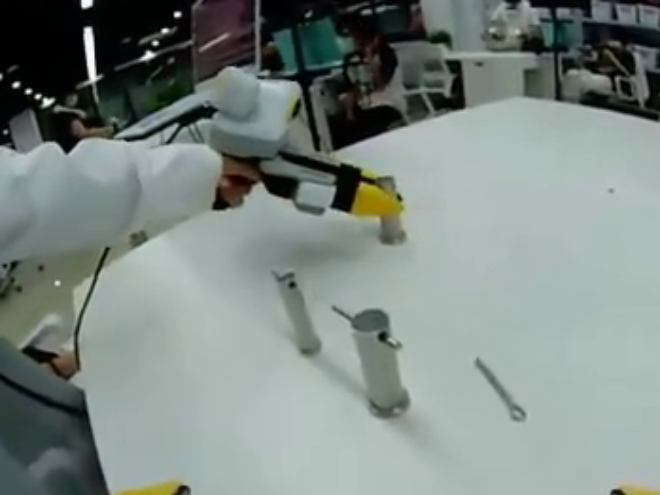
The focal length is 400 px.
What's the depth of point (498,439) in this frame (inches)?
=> 7.1 in.
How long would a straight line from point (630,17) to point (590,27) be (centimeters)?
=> 57.5 cm.
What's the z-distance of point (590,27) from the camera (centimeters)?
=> 366.6 cm.
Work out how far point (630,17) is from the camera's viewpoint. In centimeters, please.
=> 316.3 cm.
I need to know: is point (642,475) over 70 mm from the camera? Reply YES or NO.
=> YES.
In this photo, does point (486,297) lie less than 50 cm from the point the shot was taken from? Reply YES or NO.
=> YES.
